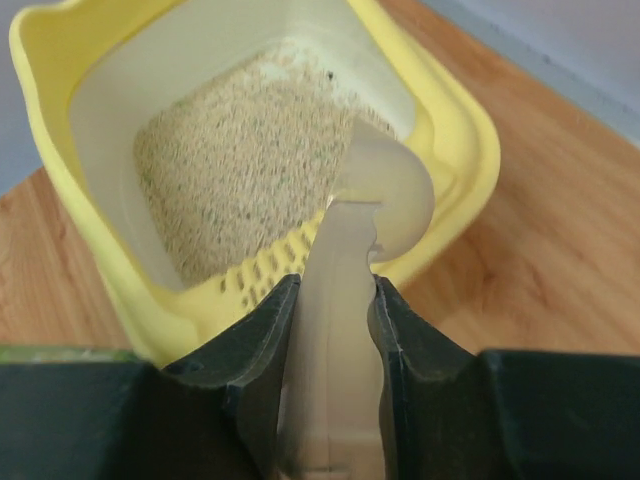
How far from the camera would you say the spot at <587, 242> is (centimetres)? 30.4 centimetres
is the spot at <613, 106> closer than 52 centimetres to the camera yes
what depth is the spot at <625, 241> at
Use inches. 11.7 inches
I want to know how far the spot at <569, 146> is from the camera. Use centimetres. 33.7 centimetres
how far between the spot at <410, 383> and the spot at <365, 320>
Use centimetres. 5.5 centimetres
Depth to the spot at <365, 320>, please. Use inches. 4.6 inches
